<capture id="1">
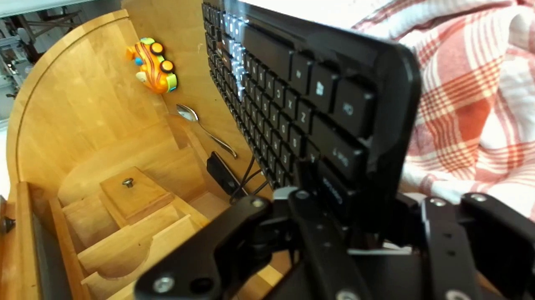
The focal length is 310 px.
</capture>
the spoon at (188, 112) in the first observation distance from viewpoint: 71 cm
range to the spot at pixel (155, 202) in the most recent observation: 54 cm
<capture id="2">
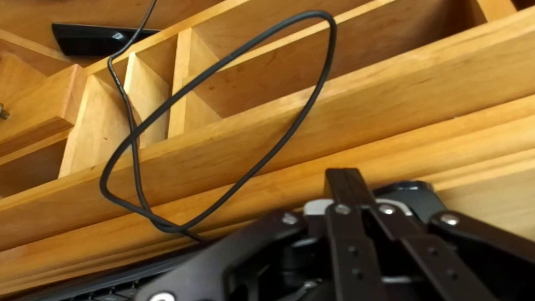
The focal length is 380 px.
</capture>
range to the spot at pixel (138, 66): 45 cm
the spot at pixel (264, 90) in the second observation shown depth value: 39 cm
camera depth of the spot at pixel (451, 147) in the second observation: 19 cm
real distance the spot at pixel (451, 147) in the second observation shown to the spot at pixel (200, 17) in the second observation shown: 32 cm
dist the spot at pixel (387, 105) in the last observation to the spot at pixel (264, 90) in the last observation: 19 cm
